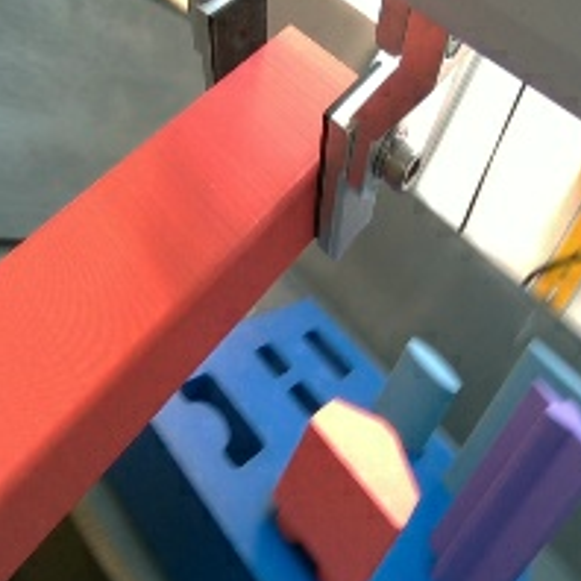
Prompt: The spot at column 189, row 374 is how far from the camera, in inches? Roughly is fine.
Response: 4

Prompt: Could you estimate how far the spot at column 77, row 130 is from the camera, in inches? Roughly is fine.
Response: 15

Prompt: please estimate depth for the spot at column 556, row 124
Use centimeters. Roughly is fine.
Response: 57

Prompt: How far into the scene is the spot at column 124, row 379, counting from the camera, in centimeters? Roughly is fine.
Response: 9

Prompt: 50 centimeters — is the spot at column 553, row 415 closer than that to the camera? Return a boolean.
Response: true

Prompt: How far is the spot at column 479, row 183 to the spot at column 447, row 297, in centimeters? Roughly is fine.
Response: 12

